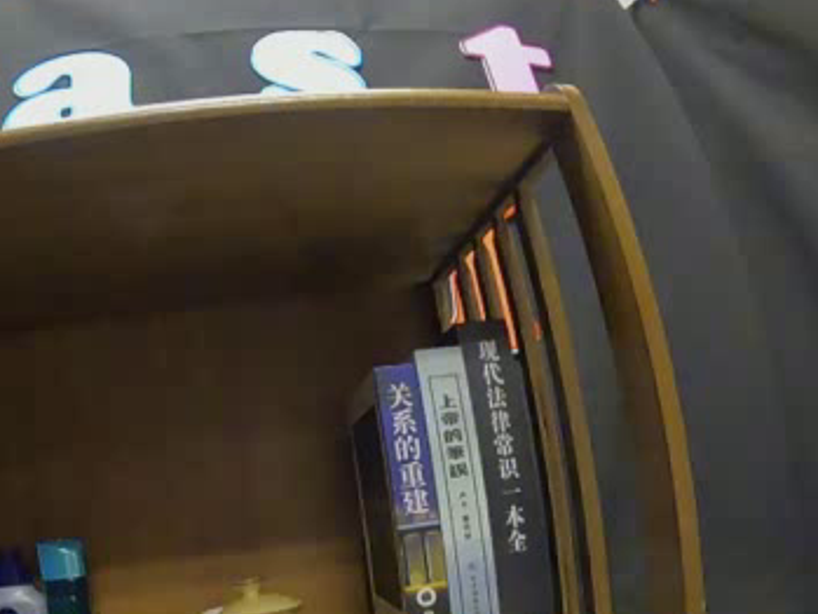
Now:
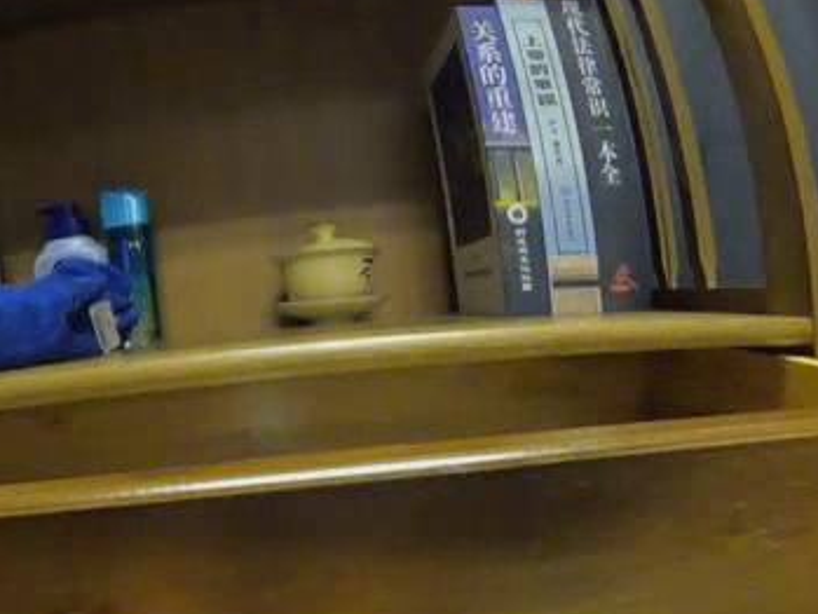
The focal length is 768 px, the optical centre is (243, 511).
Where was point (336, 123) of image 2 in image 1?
[263, 448]
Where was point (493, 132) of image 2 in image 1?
[405, 513]
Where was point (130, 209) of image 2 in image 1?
[67, 563]
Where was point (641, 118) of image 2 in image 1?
[547, 465]
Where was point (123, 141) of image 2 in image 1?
[59, 461]
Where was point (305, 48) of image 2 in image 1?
[233, 371]
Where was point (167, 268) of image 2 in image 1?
[103, 609]
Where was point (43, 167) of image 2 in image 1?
out of view
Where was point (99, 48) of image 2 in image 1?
[35, 366]
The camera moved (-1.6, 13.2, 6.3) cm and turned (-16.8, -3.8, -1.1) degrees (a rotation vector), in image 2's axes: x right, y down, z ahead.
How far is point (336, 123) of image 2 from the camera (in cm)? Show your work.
In image 1: (263, 448)
Lens distortion: too large to triangulate
Depth ≈ 60.4 cm
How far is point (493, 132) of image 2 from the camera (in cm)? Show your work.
In image 1: (405, 513)
Lens distortion: too large to triangulate
Depth ≈ 41.5 cm
